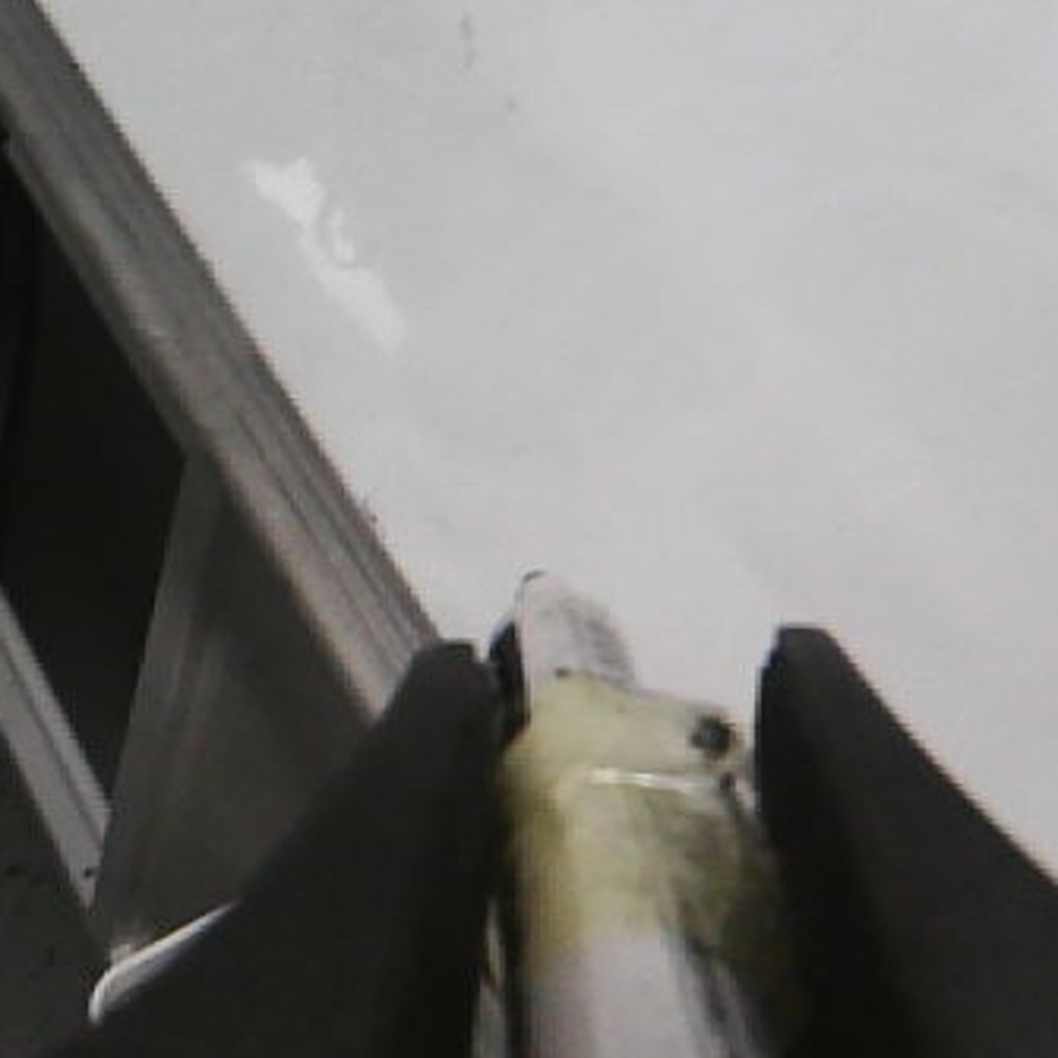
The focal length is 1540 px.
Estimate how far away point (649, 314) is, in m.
0.285
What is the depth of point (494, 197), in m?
0.301
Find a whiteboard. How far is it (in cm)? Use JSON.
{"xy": [926, 172], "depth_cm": 27.8}
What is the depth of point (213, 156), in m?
0.321
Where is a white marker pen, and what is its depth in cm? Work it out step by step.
Pixel: (626, 870)
Endpoints: (509, 853), (761, 841)
Span in the image = √((761 − 509)² + (853 − 841)²) = 252 px
Physical span ≈ 1.6 cm
Depth = focal length × physical span / span in the image = 1540 × 1.6 / 252 = 9.8 cm
